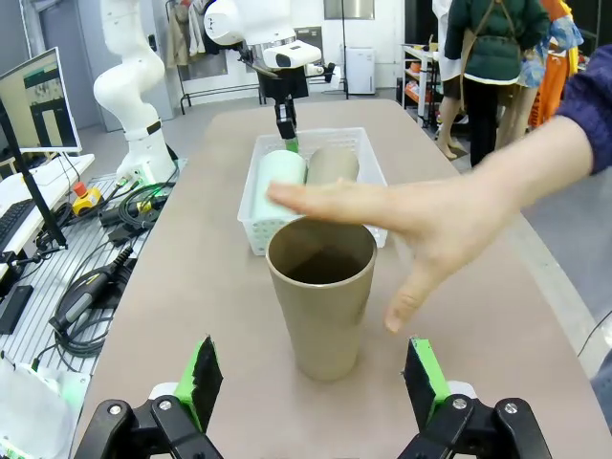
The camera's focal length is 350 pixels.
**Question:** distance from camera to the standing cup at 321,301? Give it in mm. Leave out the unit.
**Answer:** 249

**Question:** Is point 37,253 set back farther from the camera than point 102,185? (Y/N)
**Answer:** N

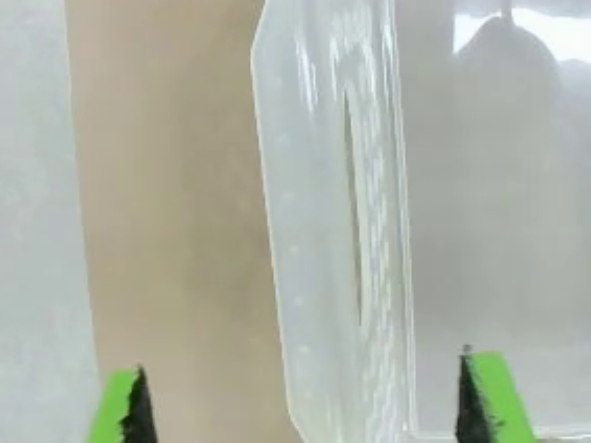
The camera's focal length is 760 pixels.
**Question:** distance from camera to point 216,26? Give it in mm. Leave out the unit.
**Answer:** 197

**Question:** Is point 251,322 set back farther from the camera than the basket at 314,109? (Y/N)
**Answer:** Y

